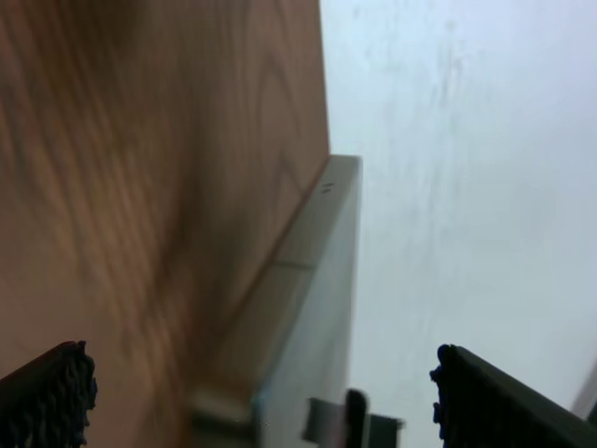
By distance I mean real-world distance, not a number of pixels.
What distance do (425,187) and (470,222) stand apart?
0.07 meters

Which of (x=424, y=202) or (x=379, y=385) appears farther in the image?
(x=379, y=385)

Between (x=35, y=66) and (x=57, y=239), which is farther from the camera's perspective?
(x=57, y=239)

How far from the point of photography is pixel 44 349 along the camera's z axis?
281 mm

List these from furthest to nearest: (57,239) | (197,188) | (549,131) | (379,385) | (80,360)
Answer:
(379,385), (549,131), (197,188), (57,239), (80,360)

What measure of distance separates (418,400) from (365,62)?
617 millimetres

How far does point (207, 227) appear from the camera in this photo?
39.0 cm

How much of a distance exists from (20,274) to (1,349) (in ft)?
0.17

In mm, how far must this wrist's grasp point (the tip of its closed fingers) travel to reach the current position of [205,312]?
348

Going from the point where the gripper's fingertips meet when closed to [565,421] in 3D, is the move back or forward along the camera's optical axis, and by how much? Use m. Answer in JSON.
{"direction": "back", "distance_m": 0.030}

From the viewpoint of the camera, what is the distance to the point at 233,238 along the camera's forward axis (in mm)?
428

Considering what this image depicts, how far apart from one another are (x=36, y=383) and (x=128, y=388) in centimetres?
33.3

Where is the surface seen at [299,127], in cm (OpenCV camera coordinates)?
(0.0, -11.2, 47.1)

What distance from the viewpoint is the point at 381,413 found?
34.40 inches

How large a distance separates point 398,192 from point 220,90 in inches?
10.66

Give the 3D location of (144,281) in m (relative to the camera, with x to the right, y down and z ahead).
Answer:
(-0.133, 0.050, 0.342)

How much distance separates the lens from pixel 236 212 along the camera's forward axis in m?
0.42

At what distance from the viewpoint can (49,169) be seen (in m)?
0.25

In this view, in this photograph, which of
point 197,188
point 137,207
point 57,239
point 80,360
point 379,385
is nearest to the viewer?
point 80,360

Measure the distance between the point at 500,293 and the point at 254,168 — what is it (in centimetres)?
35.3

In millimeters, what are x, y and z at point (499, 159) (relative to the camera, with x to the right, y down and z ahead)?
(209, -67, 434)

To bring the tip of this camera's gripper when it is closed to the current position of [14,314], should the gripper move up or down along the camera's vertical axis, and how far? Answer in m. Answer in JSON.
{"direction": "down", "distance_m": 0.026}

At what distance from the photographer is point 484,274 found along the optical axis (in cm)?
52.4

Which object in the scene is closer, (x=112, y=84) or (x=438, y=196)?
(x=112, y=84)

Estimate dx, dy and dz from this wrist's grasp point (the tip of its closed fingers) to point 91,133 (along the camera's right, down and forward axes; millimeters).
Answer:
(-135, -96, 173)

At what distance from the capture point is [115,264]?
1.026 feet

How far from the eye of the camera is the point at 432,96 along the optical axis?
43.4 cm
